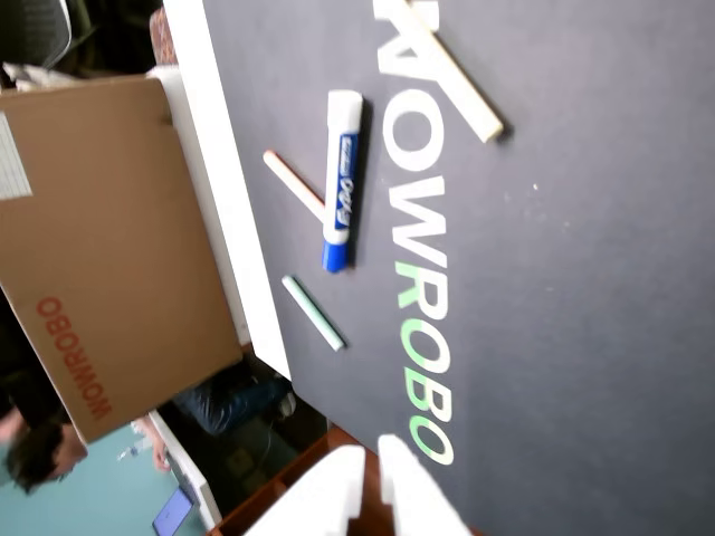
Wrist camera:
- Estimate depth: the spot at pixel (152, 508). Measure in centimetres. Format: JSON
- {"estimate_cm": 176.9}
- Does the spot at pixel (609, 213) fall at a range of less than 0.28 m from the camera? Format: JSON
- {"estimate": true}
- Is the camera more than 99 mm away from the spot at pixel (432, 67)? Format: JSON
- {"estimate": true}
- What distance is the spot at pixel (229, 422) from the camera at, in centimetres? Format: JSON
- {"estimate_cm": 163.5}
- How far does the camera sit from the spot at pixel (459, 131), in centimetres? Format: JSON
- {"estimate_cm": 18.2}
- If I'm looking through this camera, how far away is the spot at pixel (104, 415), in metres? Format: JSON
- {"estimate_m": 0.481}
